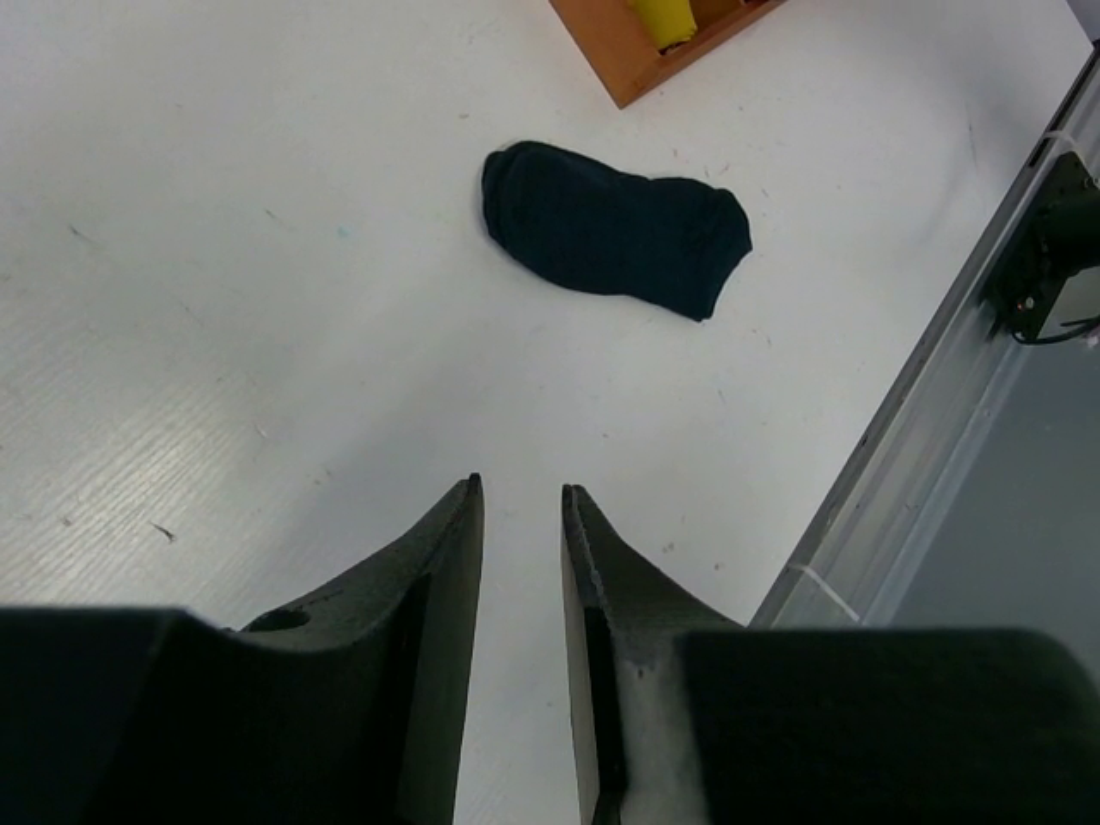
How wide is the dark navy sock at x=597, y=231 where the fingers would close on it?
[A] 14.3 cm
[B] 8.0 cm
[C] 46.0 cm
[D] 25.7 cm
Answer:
B
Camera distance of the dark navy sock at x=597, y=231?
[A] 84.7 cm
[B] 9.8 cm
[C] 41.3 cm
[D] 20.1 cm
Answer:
C
